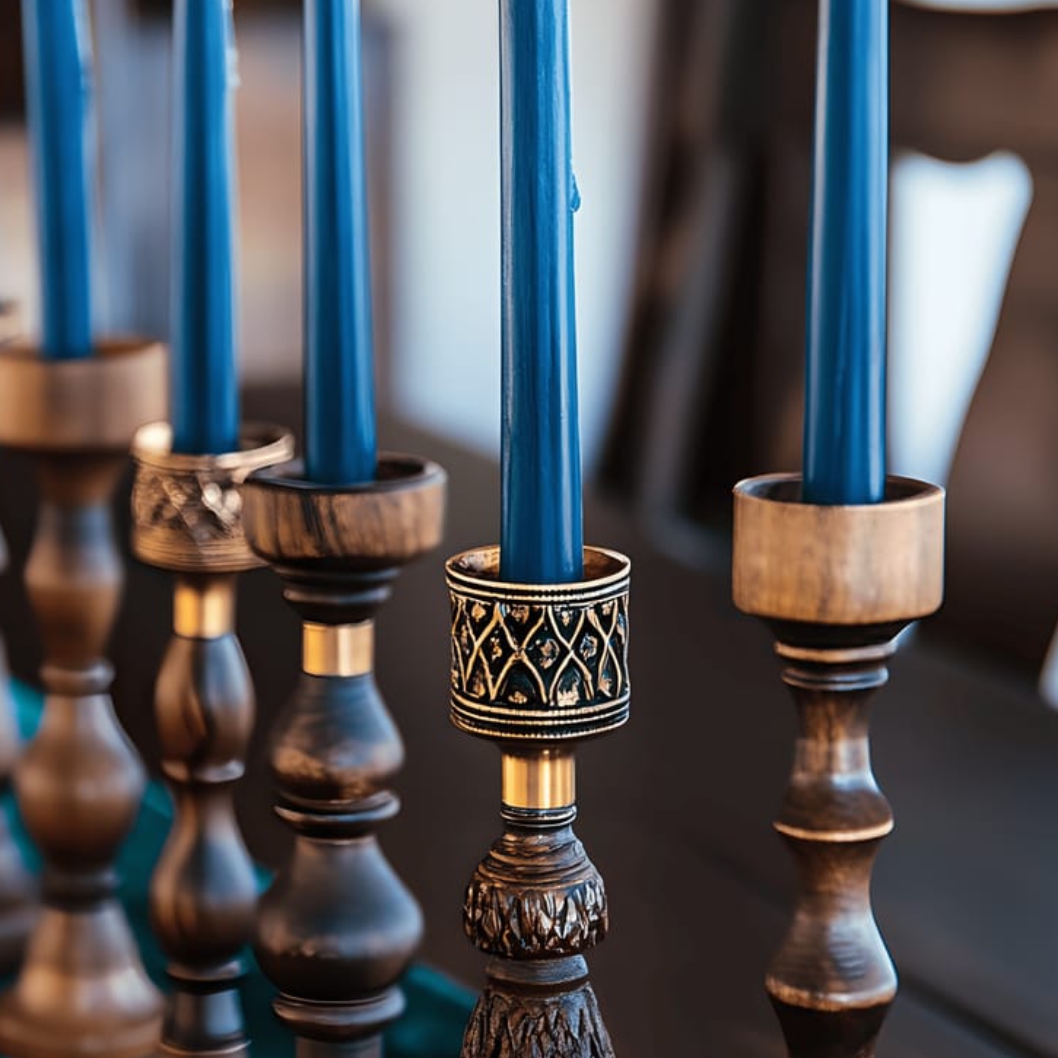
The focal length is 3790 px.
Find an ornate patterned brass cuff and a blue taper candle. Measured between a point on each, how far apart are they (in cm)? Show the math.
Ornate patterned brass cuff: pixel (539, 650), depth ≈ 104.8 cm
Blue taper candle: pixel (534, 137), depth ≈ 104.6 cm
Offset across the image ≈ 14.1 cm
Depth offset = 104.8 - 104.6 = 0.2 cm
Distance = √(offset across the image² + depth offset²) = √(14.1² + 0.2²) = 14.1 cm
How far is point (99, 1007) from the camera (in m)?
1.439
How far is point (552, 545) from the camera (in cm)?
106.1
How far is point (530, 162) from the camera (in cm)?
104.8
